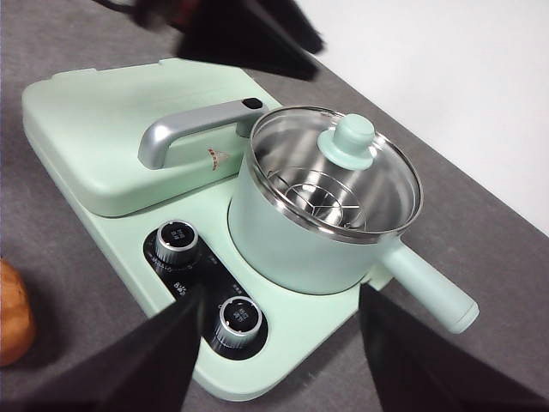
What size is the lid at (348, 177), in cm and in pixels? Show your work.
Physical size ~ 15.3 cm
Opposite edges: (247, 158), (420, 191)
Size in pixels = sqrt((420 - 247)**2 + (191 - 158)**2) = 176 px
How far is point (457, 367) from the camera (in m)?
0.07
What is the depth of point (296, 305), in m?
0.33
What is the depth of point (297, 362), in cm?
29.8
